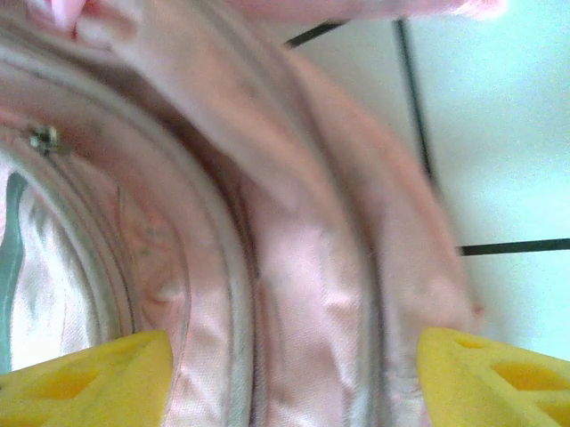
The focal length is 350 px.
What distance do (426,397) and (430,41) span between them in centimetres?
11.8

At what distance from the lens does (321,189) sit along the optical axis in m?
0.129

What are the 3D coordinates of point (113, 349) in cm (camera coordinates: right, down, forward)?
(-3.8, 3.0, 7.8)

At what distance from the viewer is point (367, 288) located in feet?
0.426

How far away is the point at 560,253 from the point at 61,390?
152 mm

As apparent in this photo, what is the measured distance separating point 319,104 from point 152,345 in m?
0.101

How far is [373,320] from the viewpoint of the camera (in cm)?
13.0

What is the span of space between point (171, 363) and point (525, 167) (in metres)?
0.130

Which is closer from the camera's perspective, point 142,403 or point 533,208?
point 142,403

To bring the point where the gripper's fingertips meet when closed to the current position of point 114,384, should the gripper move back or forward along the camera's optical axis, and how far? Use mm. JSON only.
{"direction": "back", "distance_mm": 28}

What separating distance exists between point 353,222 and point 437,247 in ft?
0.106

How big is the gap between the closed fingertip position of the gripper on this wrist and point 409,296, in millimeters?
58

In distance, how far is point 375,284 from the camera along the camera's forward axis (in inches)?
5.20

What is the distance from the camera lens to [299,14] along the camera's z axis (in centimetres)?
14.9

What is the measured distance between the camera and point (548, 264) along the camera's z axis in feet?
0.407

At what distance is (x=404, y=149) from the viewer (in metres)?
0.138

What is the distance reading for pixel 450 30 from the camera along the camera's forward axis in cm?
12.3

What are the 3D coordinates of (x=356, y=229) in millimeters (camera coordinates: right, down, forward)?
(27, 5, 133)

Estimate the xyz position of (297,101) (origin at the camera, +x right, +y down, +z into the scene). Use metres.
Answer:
(0.005, -0.045, 0.136)

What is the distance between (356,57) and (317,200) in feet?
0.205

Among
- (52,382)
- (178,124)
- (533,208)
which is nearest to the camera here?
(52,382)

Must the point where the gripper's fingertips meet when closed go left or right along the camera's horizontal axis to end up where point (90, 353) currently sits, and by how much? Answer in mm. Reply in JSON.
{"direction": "left", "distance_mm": 44}

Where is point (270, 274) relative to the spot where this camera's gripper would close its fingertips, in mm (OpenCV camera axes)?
(-8, -11, 52)

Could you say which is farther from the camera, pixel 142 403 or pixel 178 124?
pixel 178 124

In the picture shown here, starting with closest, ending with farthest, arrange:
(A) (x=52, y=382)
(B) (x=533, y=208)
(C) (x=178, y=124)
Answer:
1. (A) (x=52, y=382)
2. (B) (x=533, y=208)
3. (C) (x=178, y=124)

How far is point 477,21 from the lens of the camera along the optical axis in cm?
11.8

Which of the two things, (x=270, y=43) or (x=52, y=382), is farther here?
(x=270, y=43)
